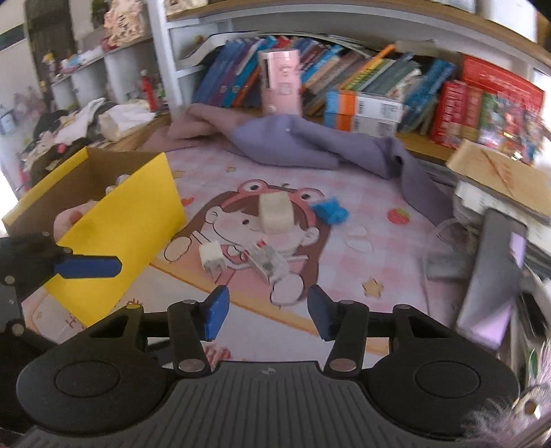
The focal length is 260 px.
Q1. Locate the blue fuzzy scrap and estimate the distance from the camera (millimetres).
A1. (329, 212), 337 millimetres

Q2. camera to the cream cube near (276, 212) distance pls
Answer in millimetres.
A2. 329 millimetres

